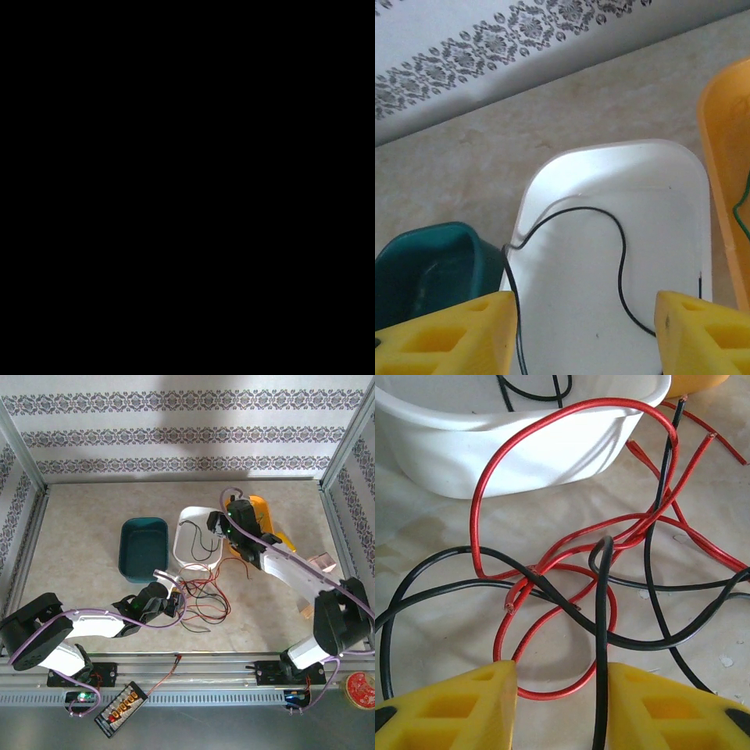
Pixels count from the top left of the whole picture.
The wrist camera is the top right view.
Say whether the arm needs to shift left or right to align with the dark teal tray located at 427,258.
Left.
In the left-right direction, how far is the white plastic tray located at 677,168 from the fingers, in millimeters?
Right by 79 mm.
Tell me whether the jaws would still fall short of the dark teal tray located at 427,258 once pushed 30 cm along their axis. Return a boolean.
False
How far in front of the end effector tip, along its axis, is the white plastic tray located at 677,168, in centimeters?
Around 17.2 cm.
